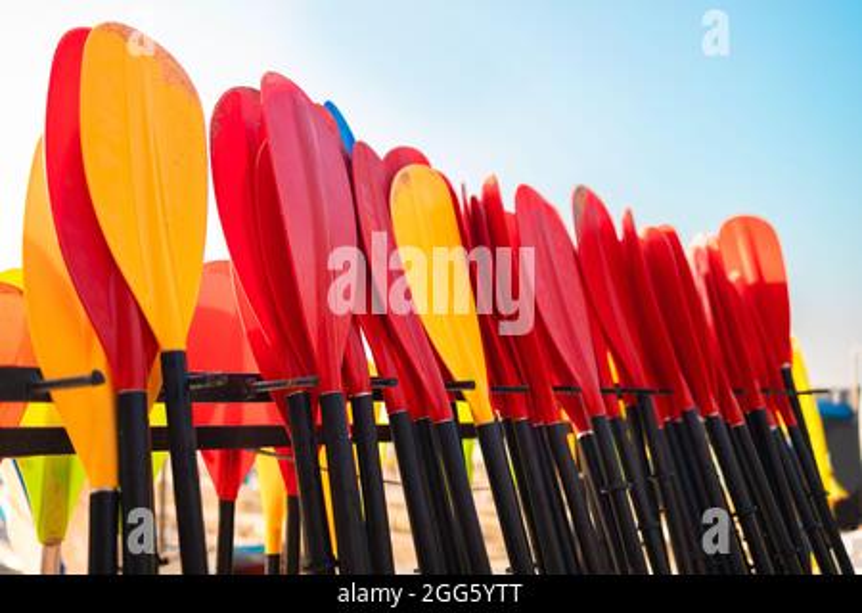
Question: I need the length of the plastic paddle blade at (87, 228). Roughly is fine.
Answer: 0.5 m

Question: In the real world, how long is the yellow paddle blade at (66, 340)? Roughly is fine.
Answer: 0.5 m

